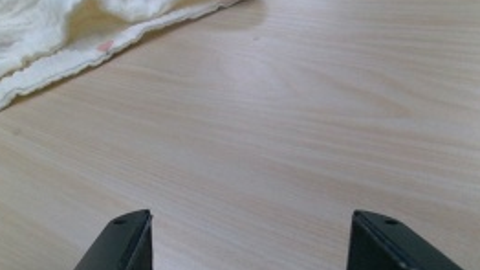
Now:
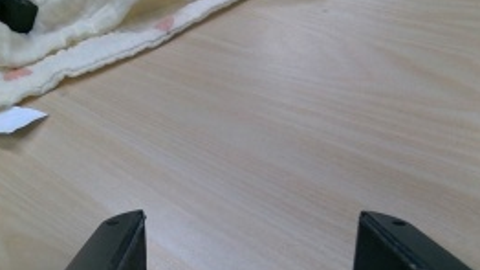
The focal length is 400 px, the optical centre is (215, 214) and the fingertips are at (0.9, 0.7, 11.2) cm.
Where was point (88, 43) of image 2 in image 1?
[39, 63]
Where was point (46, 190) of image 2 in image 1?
[1, 224]
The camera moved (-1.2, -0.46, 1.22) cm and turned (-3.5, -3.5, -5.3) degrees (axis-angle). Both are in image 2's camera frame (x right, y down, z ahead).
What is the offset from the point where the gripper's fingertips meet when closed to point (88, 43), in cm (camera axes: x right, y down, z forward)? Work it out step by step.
Match in image 1: (39, 63)
Lens distortion: too large to triangulate
Depth ≈ 25.6 cm
Right of the camera = (x - centre x) · depth / focal length = (88 - 215) · 25.6 / 400 = -8.1 cm
Down from the camera = (y - centre y) · depth / focal length = (43 - 214) · 25.6 / 400 = -10.9 cm
From the fingertips = (right, down, depth) - fingertips = (-8.1, -10.9, 25.6) - (0.9, 0.7, 11.2) = (-9.0, -11.6, 14.4) cm
Between the fingers? no
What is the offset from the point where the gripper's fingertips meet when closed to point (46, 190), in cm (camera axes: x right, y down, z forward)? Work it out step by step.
Match in image 1: (1, 224)
Lens distortion: small
Corrected for the turn = (1, 224) rotated by (3.5, 3.5, 5.3) degrees = (32, 181)
Shift in x = 32 - 46 = -14 px
Pixels from centre = 32 - 215 = -183 px
Depth = (focal length · move right - pixels from centre · move ahead) / shift = (400 · (-1.2) - (-183) · 1.22) / (-14) = (-480 - (-223.26)) / (-14) = -256.74 / (-14) = 18.3 cm
Right of the camera = (x - centre x) · depth / focal length = (46 - 215) · 18.3 / 400 = -7.7 cm
Down from the camera = (y - centre y) · depth / focal length = (190 - 214) · 18.3 / 400 = -1.1 cm
From the fingertips = (right, down, depth) - fingertips = (-7.7, -1.1, 18.3) - (0.9, 0.7, 11.2) = (-8.6, -1.8, 7.1) cm
Between the fingers? no
